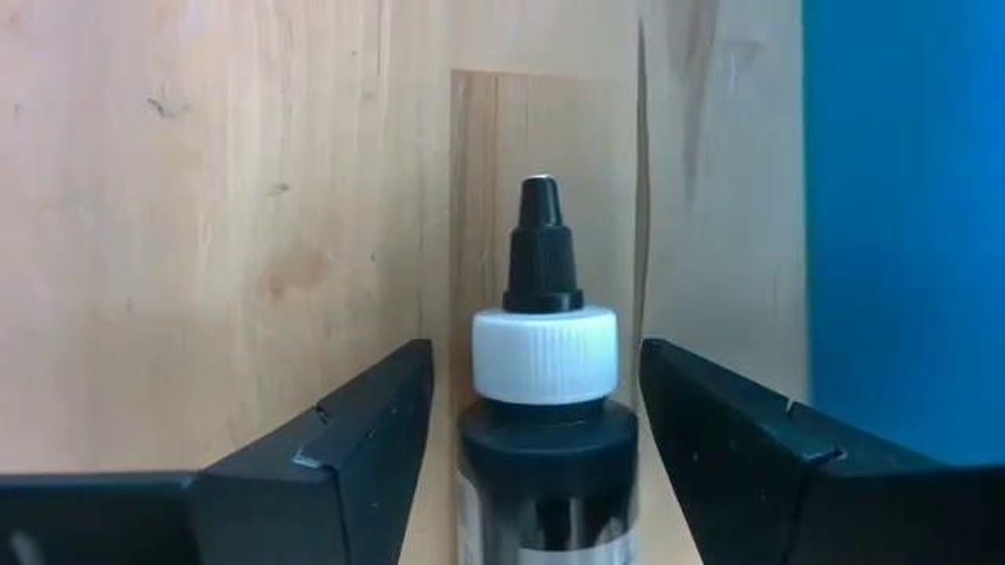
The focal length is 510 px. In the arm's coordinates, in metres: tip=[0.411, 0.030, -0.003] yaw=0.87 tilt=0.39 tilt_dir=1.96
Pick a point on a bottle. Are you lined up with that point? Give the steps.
Bottle: at (550, 437)
Where the gripper would land: (551, 369)
Offset right in the image ≈ -0.006 m
Offset up in the image ≈ -0.008 m
Image right, in the arm's axes = (cos(yaw), sin(yaw)) = (cos(0.87), sin(0.87)) = (0.645, 0.764)
Image up, in the arm's axes = (-sin(yaw), cos(yaw)) = (-0.764, 0.645)
Move = offset right × image right + offset up × image up = -0.006 × (0.645, 0.764) + (-0.008) × (-0.764, 0.645) = (0.002, -0.010) m
New position = tip + move = (0.411, 0.030) + (0.002, -0.010) = (0.413, 0.020) m
Distance to move = √(0.002² + (-0.010)²) = 0.010 m
Lined up (within 0.02 m)? 0.010 < 0.02, so yes
